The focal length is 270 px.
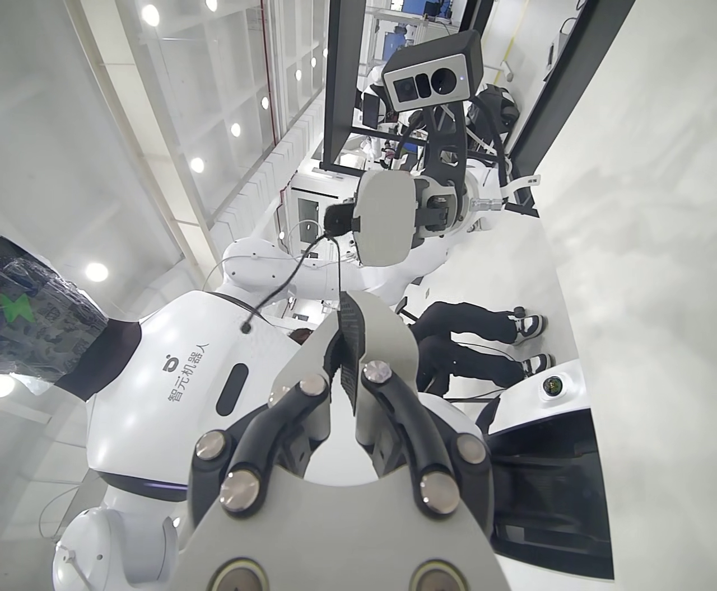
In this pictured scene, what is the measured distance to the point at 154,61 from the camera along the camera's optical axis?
223.3 centimetres

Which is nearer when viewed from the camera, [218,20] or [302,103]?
[218,20]

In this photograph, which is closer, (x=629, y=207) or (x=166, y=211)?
(x=629, y=207)

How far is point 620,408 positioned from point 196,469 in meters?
0.329

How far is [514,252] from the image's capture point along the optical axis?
1.457m

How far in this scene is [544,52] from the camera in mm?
1483

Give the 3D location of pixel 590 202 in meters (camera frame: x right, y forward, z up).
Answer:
(0.294, 0.317, 0.101)

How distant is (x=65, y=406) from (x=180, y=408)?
321.8cm

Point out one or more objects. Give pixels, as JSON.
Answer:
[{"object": "zip tie", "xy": [339, 263]}]

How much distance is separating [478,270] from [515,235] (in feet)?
1.352

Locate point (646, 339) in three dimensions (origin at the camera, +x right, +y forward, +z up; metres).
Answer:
(0.255, 0.216, -0.049)

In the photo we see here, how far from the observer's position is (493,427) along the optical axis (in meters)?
0.745

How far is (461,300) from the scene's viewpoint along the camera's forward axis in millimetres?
2006

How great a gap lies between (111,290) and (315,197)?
10.574 ft

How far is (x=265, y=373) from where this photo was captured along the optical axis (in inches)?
14.68

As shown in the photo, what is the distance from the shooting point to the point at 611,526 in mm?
195

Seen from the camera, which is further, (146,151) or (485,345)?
(146,151)

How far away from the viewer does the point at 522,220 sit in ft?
4.767
